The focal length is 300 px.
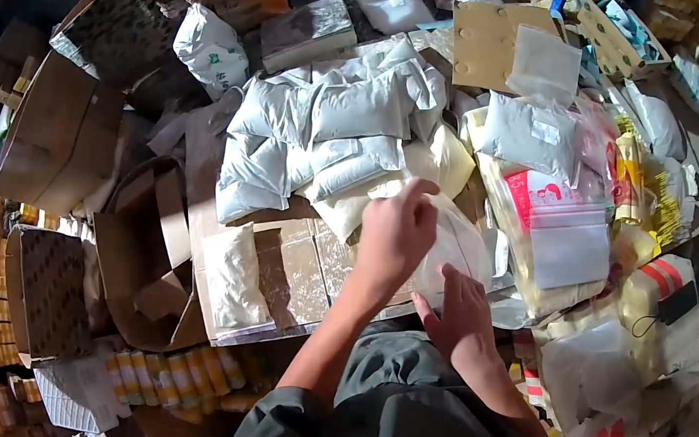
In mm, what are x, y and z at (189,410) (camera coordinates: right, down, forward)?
(-670, 760, 927)

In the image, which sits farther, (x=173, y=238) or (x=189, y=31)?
(x=173, y=238)

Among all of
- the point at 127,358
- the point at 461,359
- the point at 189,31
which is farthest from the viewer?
the point at 127,358

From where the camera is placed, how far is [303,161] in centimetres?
78.6

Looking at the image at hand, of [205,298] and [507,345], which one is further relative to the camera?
[507,345]

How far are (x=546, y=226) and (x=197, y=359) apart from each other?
131.6 cm

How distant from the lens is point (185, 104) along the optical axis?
1.381 meters

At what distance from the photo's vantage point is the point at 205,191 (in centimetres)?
91.7

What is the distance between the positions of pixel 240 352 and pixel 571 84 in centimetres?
156.3

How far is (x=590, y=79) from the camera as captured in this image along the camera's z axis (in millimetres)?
691

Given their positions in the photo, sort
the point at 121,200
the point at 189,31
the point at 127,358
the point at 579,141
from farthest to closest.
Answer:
the point at 121,200
the point at 127,358
the point at 189,31
the point at 579,141

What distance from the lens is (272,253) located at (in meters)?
0.857

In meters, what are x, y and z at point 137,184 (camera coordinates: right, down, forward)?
(-0.877, -0.155, 1.026)

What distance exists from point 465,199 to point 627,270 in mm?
553

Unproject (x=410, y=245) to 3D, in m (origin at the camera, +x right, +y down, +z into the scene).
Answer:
(0.059, 0.026, 0.293)

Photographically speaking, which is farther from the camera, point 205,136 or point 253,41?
point 253,41

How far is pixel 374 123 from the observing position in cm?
71.7

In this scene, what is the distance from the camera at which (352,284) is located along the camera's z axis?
0.312 metres

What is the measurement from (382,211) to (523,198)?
1.721 ft

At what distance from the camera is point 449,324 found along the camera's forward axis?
329 mm

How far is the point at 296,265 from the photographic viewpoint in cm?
84.6

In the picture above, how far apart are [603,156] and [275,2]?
1.210 metres

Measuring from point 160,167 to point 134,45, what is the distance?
0.593 meters
